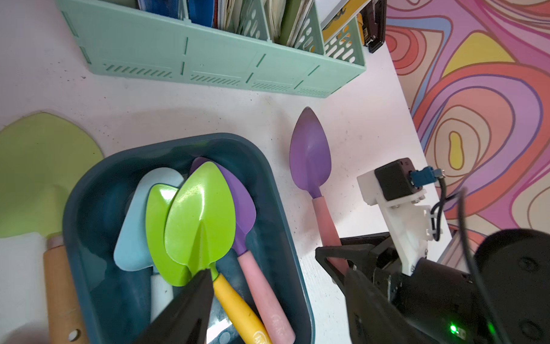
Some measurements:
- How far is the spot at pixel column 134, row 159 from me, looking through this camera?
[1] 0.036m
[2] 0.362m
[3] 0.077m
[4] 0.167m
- 4
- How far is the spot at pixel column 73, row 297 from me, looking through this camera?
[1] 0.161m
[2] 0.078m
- 1
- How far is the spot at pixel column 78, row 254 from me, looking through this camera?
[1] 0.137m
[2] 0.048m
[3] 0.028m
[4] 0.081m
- 1
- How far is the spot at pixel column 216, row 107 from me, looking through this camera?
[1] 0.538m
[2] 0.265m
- 2
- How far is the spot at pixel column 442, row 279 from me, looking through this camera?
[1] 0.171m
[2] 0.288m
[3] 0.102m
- 1
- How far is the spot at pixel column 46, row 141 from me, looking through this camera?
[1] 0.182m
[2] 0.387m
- 1
